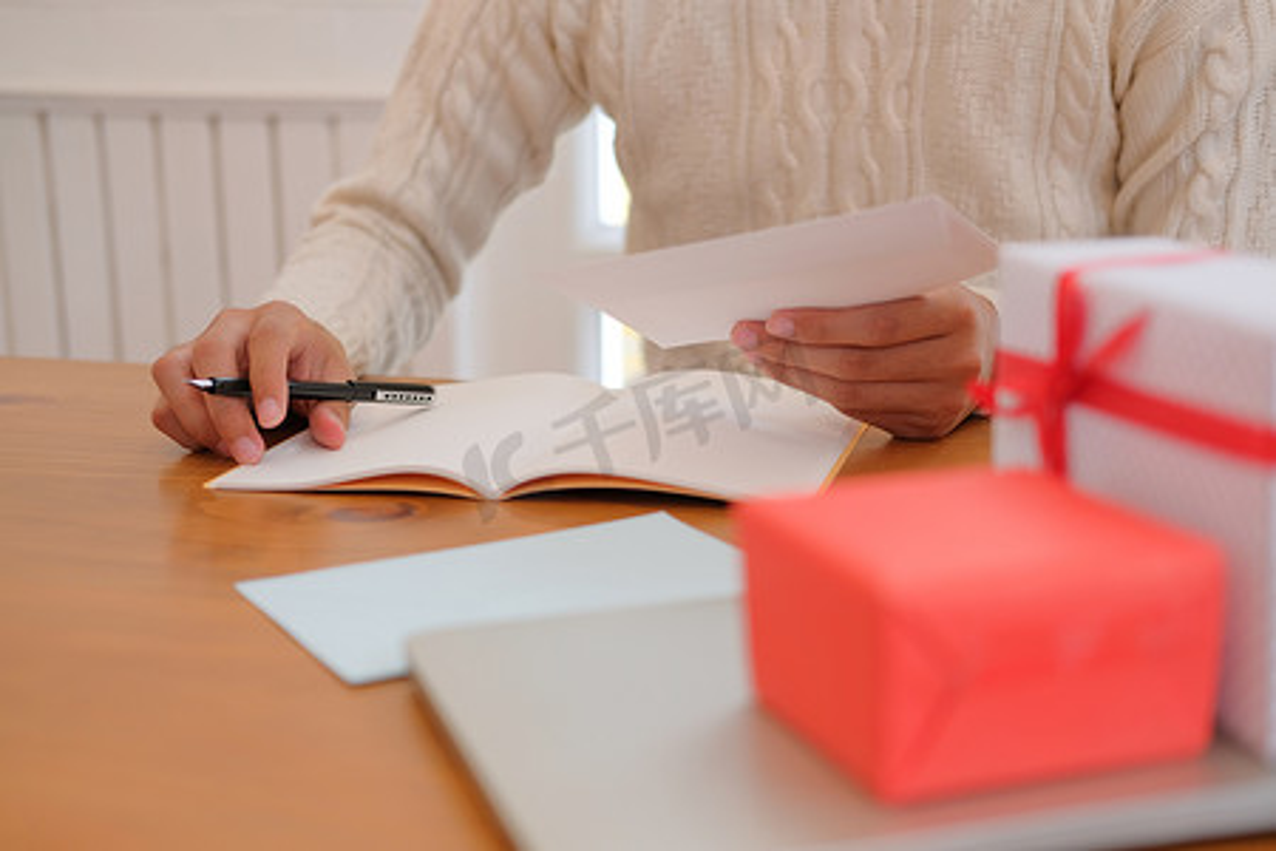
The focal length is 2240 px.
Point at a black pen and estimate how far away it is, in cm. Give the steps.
Pixel: (327, 390)
Opposite edges: (188, 381), (432, 395)
Apparent size = √((432 - 188)² + (395 - 381)²) = 244 px
Actual size ≈ 13.4 cm
Depth = focal length · actual size / apparent size = 2240 · 13.4 / 244 = 123.0 cm
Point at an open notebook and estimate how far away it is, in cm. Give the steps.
Pixel: (574, 438)
Opposite edges: (211, 483), (863, 426)
Apparent size = √((863 - 211)² + (483 - 426)²) = 654 px
Actual size ≈ 33.8 cm
Depth = focal length · actual size / apparent size = 2240 · 33.8 / 654 = 115.8 cm
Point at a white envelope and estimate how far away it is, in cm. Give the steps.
Pixel: (491, 591)
Opposite edges: (259, 608), (735, 551)
Apparent size = √((735 - 259)² + (608 - 551)²) = 479 px
Actual size ≈ 20.6 cm
Depth = focal length · actual size / apparent size = 2240 · 20.6 / 479 = 96.3 cm
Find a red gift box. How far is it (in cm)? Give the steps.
Pixel: (982, 631)
Opposite edges: (750, 608), (1215, 653)
Apparent size = √((1215 - 750)² + (653 - 608)²) = 467 px
Actual size ≈ 15.7 cm
Depth = focal length · actual size / apparent size = 2240 · 15.7 / 467 = 75.3 cm
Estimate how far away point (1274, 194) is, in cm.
144.4
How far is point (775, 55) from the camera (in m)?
1.556
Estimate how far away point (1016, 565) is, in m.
0.744
